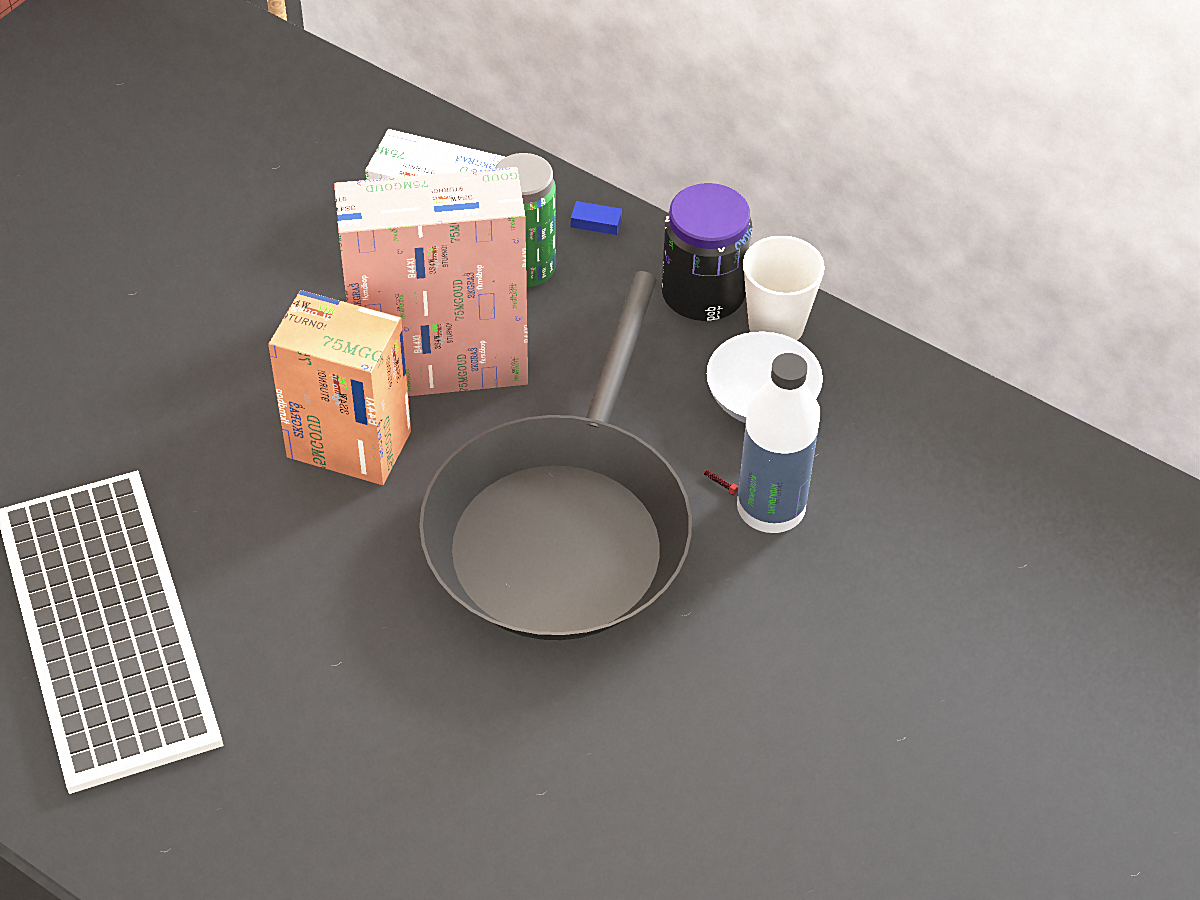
From the camera, how far is the surface at 586,271? (in meters) Answer in a sentence. The distance from the camera to the surface at 586,271 is 2.11 m.
How much distance separates the camera from the cup seen at 781,284? (in meters) Answer in a sentence. Measured from the camera, the cup seen at 781,284 is 2.06 m away.
depth of the box seen at 442,272
(in meters) Answer in a sentence. Measured from the camera, the box seen at 442,272 is 1.88 m away.
Looking at this photo, what's the depth of the jar seen at 706,251? (in meters) Answer in a sentence. The estimated depth of the jar seen at 706,251 from the camera is 1.99 m.
